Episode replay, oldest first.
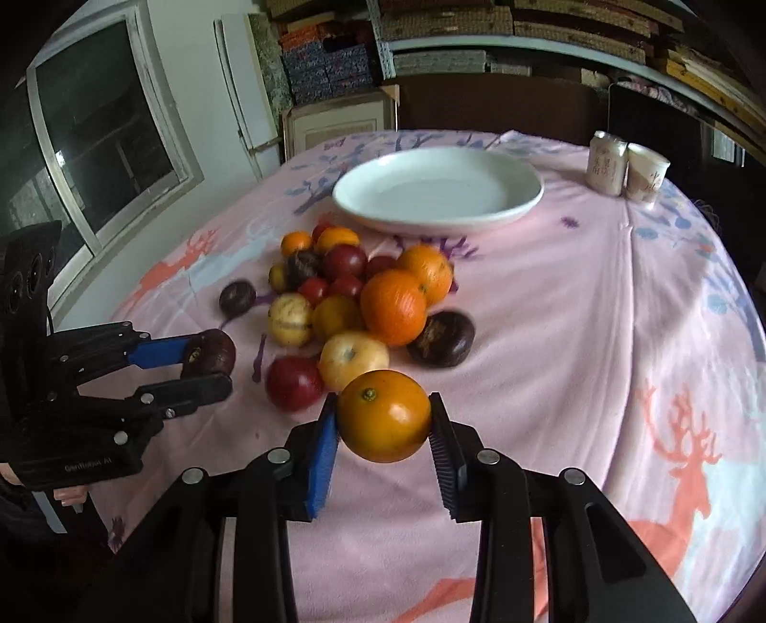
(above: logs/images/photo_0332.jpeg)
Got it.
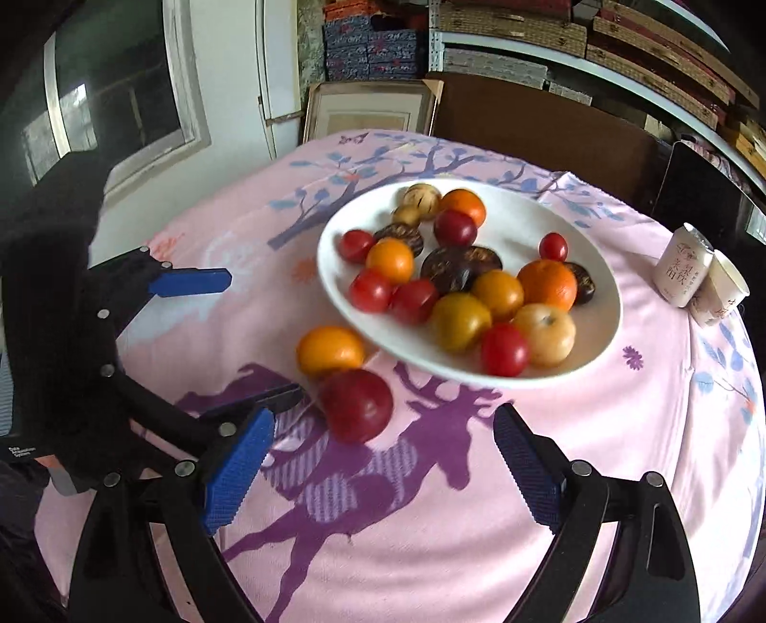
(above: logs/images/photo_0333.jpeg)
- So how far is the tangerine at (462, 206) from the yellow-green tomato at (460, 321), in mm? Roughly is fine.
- 137 mm
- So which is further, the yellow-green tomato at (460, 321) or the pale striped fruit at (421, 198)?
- The pale striped fruit
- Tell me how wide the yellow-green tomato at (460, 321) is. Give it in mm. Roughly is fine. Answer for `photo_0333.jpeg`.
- 36 mm
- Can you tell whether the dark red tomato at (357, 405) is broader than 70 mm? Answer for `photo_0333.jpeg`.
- No
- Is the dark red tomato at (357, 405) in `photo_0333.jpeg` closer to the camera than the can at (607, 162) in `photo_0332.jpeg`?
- Yes
